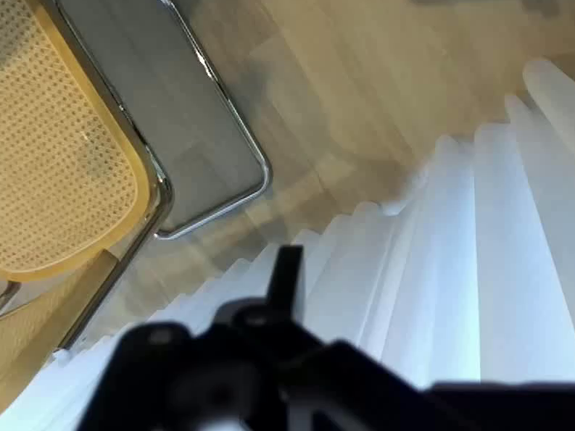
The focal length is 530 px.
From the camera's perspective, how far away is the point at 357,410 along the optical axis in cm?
8.2

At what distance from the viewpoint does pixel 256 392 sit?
4.57 inches

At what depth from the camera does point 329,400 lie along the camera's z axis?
0.086 metres

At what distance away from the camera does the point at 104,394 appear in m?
0.096

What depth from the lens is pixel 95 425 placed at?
0.089m

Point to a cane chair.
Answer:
(15, 134)

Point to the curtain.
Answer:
(429, 263)

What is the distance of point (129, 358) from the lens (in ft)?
0.345
